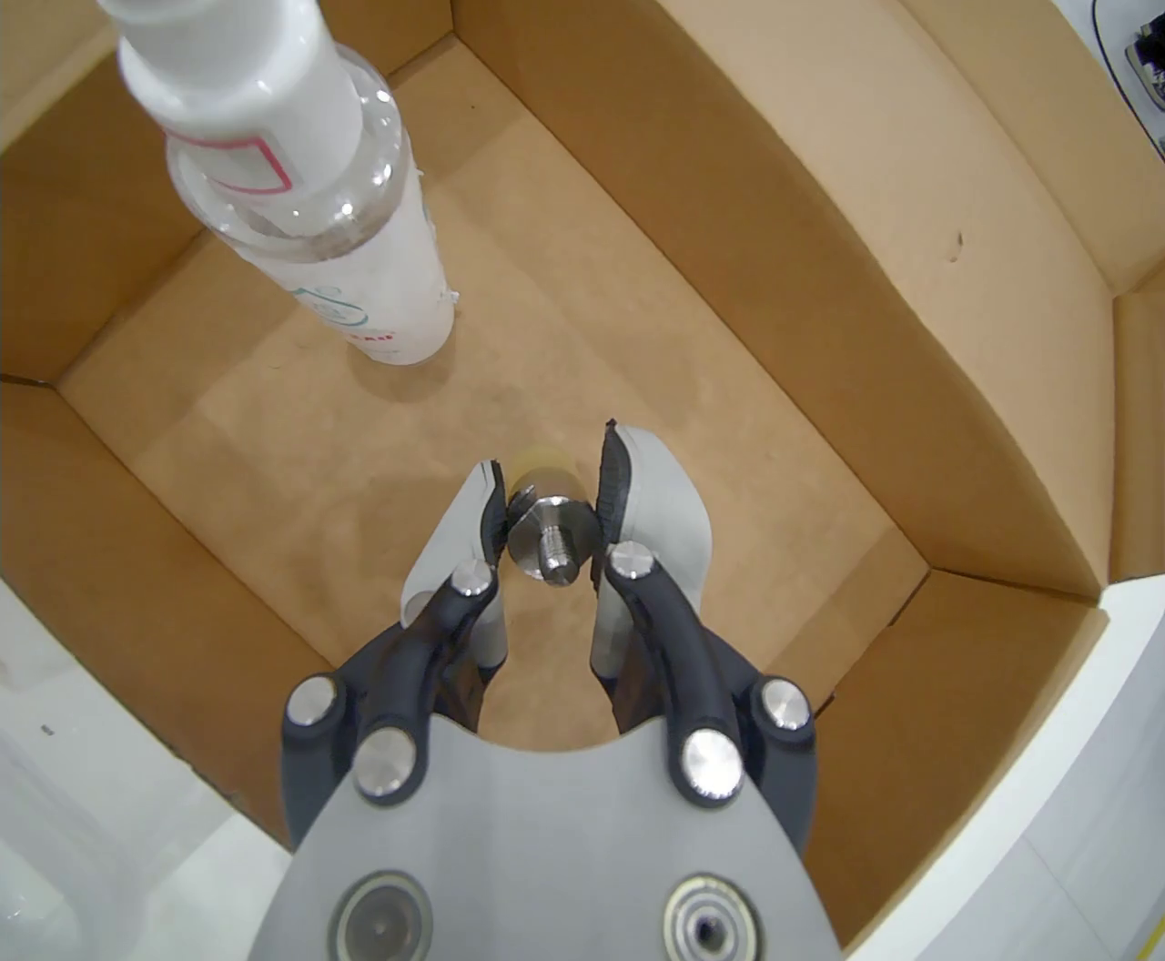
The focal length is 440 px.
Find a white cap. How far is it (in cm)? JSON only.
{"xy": [249, 91], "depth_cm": 5.0}
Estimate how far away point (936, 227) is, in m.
0.13
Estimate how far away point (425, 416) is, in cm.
16.2
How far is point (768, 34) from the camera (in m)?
0.12
